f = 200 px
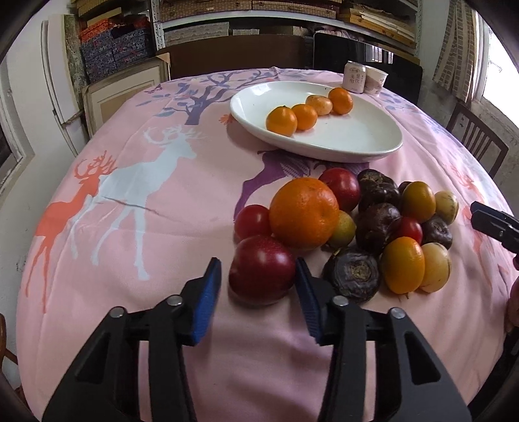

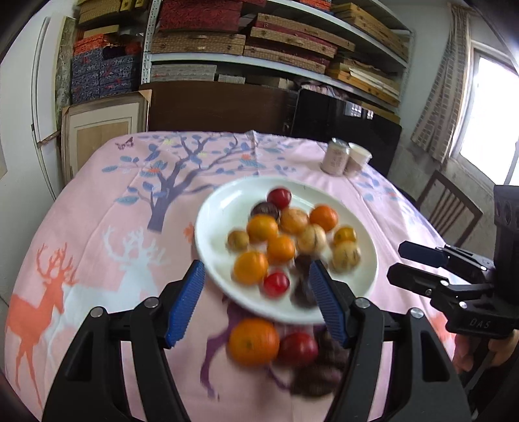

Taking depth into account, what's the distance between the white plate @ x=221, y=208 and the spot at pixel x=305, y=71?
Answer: 47.1 inches.
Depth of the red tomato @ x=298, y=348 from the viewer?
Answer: 5.6 inches.
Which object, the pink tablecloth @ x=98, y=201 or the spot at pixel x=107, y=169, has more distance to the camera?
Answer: The spot at pixel x=107, y=169.
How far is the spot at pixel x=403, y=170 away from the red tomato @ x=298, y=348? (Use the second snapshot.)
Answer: 70.6 inches.
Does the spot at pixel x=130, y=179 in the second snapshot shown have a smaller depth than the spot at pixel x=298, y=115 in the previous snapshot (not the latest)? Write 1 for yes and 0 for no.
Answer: 0
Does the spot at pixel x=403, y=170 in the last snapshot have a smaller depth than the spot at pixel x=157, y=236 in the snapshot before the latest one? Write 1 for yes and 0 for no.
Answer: 0
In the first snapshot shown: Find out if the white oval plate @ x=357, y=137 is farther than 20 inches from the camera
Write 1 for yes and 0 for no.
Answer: 0
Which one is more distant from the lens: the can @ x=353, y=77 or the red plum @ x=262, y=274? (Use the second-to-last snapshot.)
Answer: The can.
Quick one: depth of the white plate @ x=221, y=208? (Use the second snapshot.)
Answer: 11.3 inches.
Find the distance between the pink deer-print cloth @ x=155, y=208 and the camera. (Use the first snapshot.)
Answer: 6.6 inches.
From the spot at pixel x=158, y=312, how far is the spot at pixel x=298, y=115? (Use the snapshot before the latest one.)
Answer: 9.6 inches.
